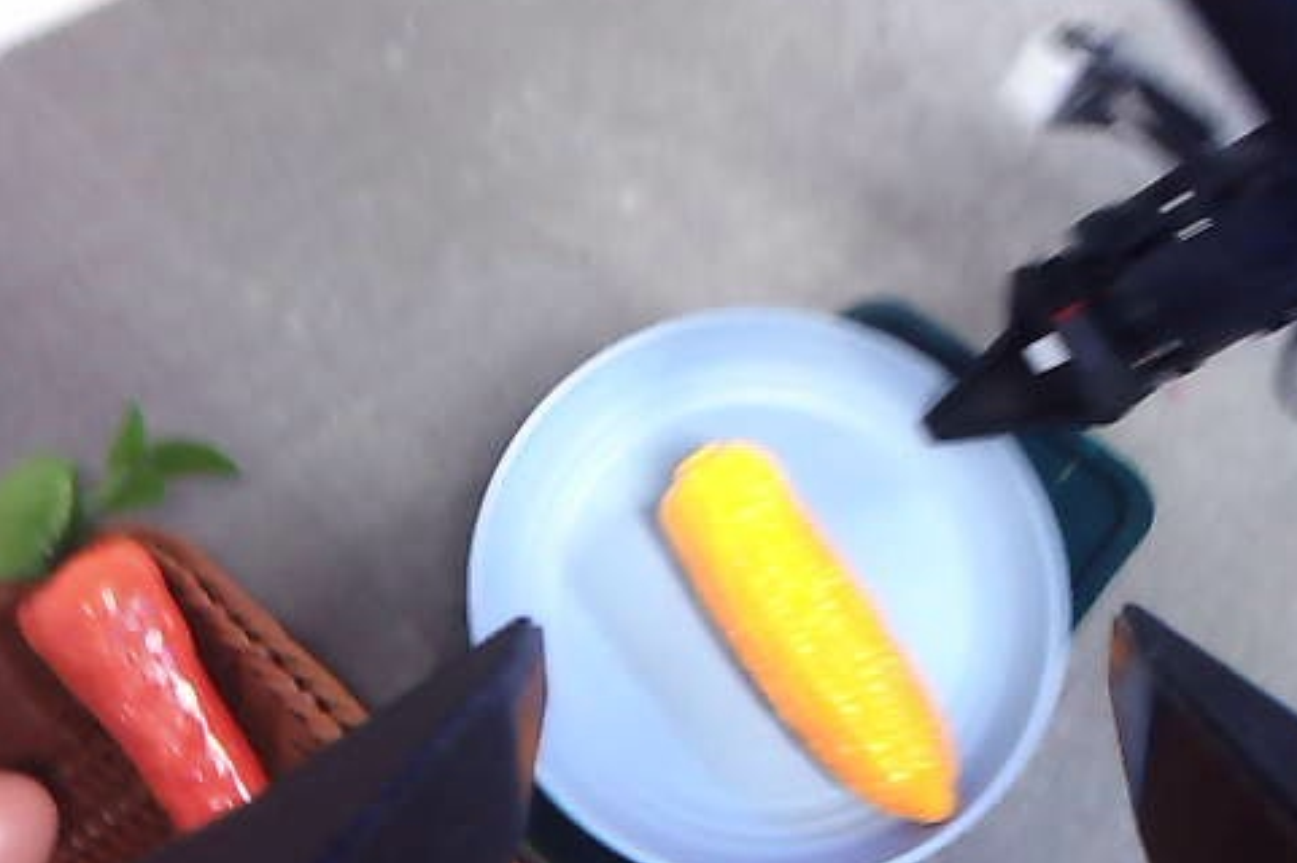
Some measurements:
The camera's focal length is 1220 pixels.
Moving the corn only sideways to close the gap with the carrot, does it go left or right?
left
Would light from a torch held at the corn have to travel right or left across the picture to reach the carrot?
left
